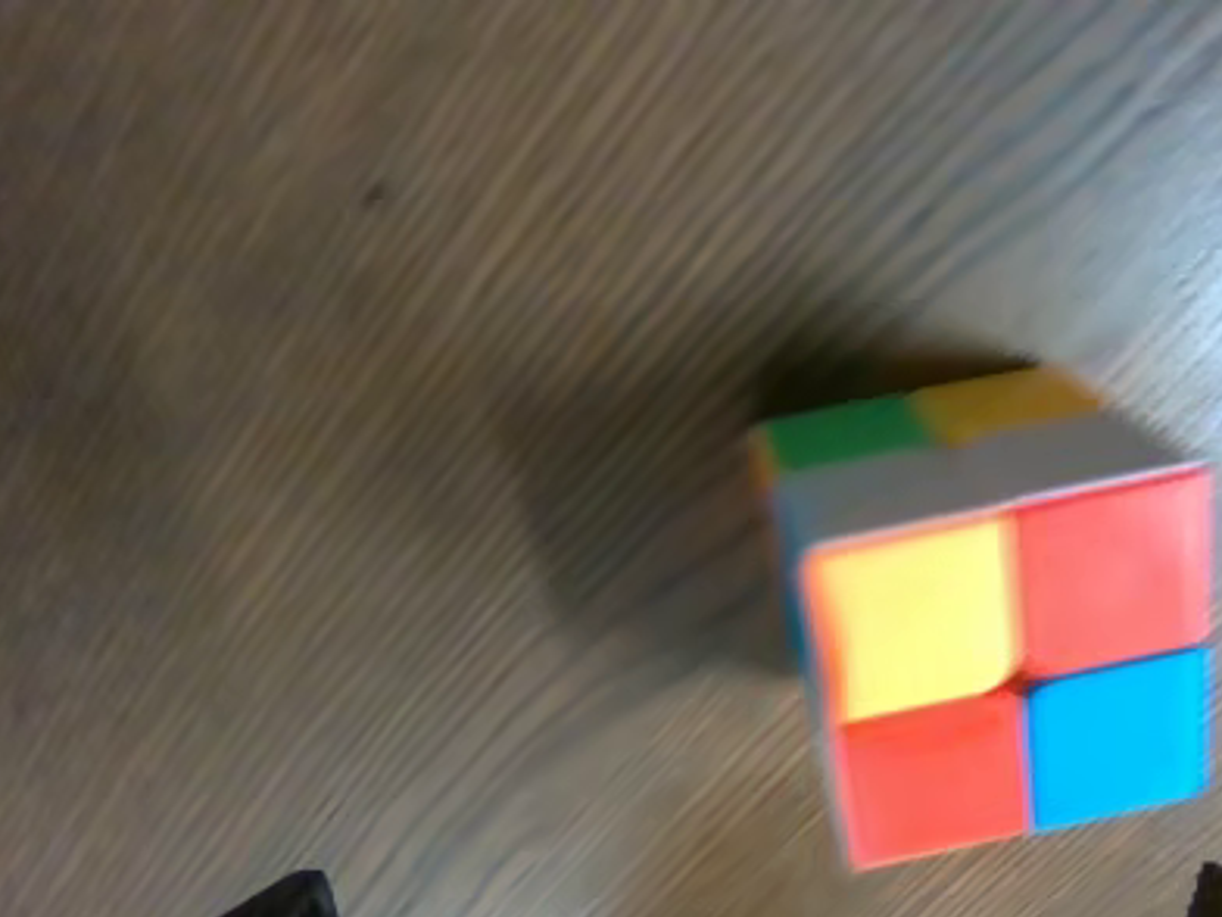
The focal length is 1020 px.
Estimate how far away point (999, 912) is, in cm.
21.1
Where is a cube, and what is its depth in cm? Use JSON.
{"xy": [986, 513], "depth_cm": 11.9}
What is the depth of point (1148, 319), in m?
0.160
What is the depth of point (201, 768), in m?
0.180
